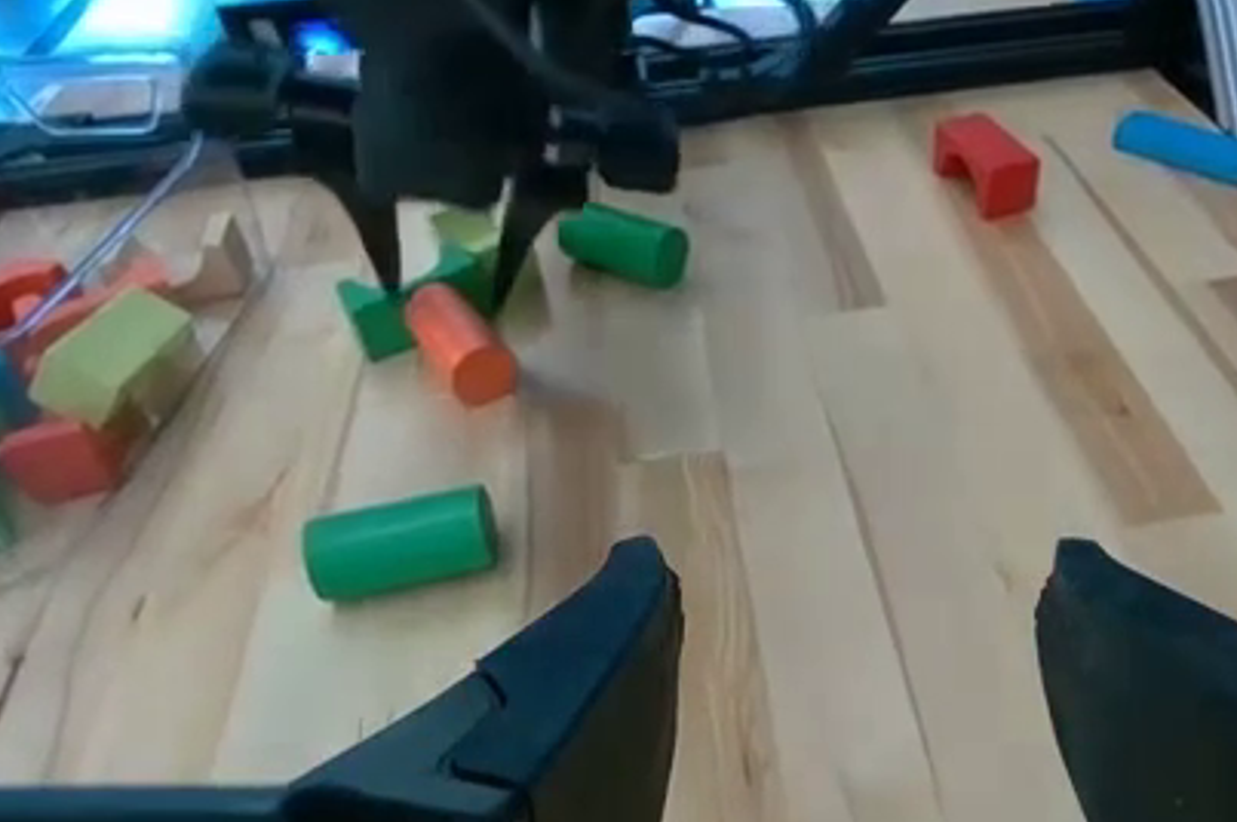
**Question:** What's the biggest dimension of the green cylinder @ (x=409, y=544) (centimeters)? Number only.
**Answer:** 6.2

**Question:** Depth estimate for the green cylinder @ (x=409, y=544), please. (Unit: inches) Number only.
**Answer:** 13.5

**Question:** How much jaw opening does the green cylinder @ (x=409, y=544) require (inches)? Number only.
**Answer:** 1.1

